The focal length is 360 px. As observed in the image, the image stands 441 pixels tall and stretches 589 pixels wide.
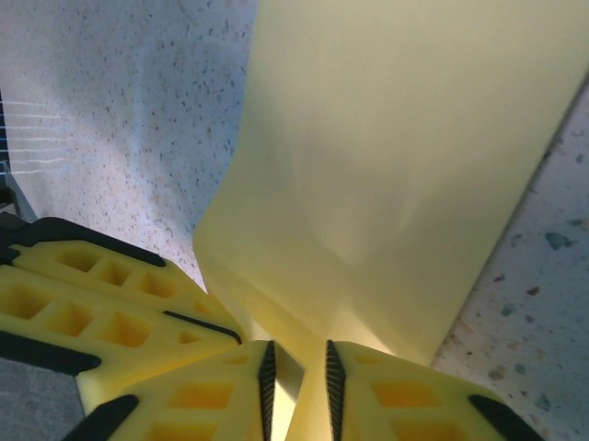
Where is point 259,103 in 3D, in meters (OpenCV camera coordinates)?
(-0.013, -0.042, 0.125)

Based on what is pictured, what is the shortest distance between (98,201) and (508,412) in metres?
0.280

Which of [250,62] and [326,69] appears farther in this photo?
[250,62]

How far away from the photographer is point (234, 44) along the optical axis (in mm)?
129

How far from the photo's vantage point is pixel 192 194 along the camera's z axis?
0.546ft

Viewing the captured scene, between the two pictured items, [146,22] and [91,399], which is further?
[146,22]

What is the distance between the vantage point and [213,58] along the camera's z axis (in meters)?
0.139

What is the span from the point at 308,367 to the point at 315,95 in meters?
0.085

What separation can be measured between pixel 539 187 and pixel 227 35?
11.3cm

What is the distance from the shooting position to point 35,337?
74mm

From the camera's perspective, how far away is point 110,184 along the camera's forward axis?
24.1 cm

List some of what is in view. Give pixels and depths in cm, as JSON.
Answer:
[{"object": "paper", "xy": [396, 165], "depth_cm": 9.2}]

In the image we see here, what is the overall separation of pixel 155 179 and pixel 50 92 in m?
0.202

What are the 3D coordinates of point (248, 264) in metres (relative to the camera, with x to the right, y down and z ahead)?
(-0.019, 0.016, 0.144)

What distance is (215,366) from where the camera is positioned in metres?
0.074

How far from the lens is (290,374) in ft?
0.384

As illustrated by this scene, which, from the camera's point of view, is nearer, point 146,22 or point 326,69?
point 326,69

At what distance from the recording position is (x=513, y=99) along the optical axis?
72 millimetres
